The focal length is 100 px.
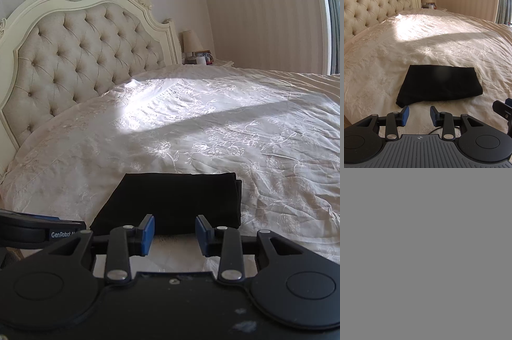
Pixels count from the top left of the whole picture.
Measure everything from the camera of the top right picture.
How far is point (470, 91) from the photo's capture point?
1.179ft

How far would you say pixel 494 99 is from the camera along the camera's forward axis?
35.0 cm

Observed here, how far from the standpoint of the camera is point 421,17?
87.0 cm

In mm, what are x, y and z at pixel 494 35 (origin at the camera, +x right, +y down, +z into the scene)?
(728, -523, 751)

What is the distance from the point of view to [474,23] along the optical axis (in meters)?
0.92

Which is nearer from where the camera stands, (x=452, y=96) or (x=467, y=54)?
(x=452, y=96)

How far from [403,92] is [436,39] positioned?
1.512ft

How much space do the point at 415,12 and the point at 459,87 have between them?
1112mm

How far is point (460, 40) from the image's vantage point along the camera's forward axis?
62.7cm

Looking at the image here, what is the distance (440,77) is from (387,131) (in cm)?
35.9

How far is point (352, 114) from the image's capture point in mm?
308

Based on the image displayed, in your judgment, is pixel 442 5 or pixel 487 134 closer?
pixel 487 134

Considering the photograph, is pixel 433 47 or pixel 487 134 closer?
pixel 487 134

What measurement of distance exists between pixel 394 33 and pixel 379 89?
0.49 m

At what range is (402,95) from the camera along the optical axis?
1.173 feet

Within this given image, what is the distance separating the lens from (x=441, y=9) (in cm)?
154.2

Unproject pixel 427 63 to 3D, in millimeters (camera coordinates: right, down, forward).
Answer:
(0, -105, 483)
